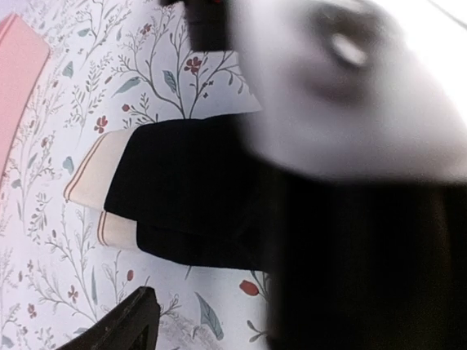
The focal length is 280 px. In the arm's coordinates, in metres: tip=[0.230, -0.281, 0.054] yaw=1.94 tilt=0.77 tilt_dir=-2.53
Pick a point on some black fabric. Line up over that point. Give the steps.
Black fabric: at (185, 181)
Spot straight below the gripper: (279, 285)
Error right in the image ≈ -0.050 m
Error up in the image ≈ 0.057 m
Image right, in the arm's axes = (cos(yaw), sin(yaw)) = (cos(1.94), sin(1.94)) = (-0.361, 0.933)
Image up, in the arm's axes = (-sin(yaw), cos(yaw)) = (-0.933, -0.361)
Move = error right × image right + error up × image up = -0.050 × (-0.361, 0.933) + 0.057 × (-0.933, -0.361) = (-0.035, -0.067) m
New position = tip + move = (0.230, -0.281) + (-0.035, -0.067) = (0.195, -0.348) m
Length of the move = √((-0.035)² + (-0.067)²) = 0.076 m
Lined up already (within 0.02 m)? 0.076 ≥ 0.02, so no
